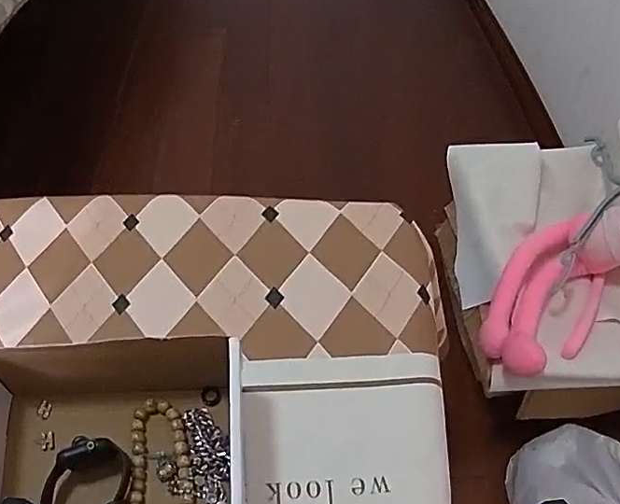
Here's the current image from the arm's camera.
The z-distance from the camera to the pink plush toy at (606, 257) is 777 mm.
From where the picture was taken, the plastic bag at (597, 490) is about 661 mm away.
The diamond-patterned cloth at (139, 275) and pixel (59, 495) differ in depth, and the closer of them is pixel (59, 495).
